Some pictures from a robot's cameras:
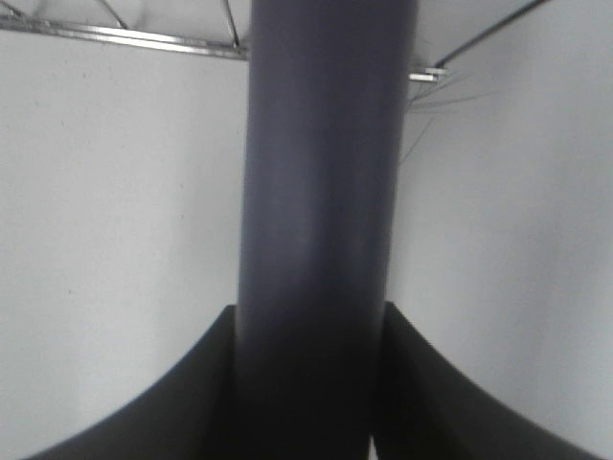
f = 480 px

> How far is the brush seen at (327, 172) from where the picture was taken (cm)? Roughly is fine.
9 centimeters
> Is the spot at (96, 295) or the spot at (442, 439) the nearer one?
the spot at (442, 439)
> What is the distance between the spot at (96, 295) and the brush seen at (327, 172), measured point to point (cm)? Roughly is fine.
15 centimeters
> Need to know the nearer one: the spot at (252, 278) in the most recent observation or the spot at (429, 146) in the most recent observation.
the spot at (252, 278) in the most recent observation
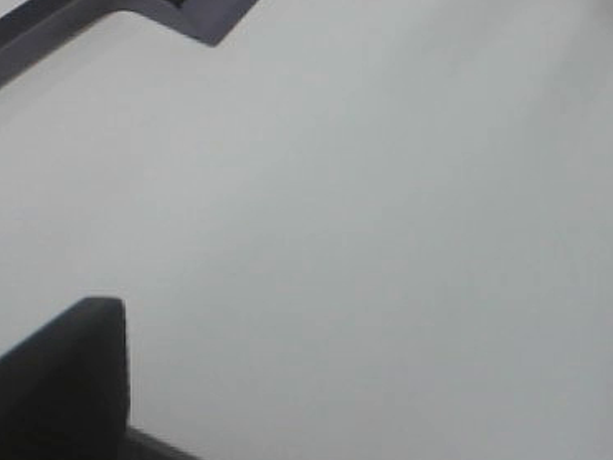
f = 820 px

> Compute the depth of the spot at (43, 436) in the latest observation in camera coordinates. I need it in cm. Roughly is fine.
10 centimeters
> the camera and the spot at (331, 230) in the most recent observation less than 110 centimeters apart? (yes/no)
yes
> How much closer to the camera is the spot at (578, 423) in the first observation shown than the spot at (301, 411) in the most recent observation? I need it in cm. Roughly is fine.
33 centimeters
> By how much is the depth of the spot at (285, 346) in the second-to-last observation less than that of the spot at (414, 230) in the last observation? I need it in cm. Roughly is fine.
37 centimeters
